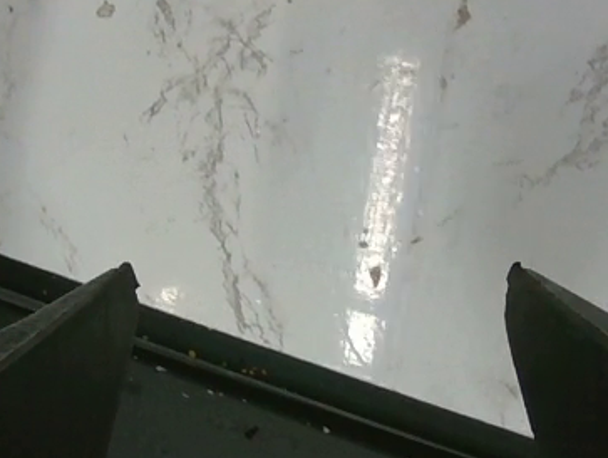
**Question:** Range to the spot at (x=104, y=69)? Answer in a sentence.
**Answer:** Relative to the camera, the spot at (x=104, y=69) sits at a depth of 12.5 inches.

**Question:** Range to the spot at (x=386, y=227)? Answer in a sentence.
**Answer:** Relative to the camera, the spot at (x=386, y=227) sits at a depth of 10.6 inches.

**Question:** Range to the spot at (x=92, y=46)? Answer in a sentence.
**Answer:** Relative to the camera, the spot at (x=92, y=46) sits at a depth of 12.5 inches.

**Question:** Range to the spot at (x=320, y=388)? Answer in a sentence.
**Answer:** Relative to the camera, the spot at (x=320, y=388) sits at a depth of 11.8 inches.

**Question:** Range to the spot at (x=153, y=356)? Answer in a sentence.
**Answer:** Relative to the camera, the spot at (x=153, y=356) sits at a depth of 13.3 inches.

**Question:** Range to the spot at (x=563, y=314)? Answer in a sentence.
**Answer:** Relative to the camera, the spot at (x=563, y=314) sits at a depth of 4.5 inches.

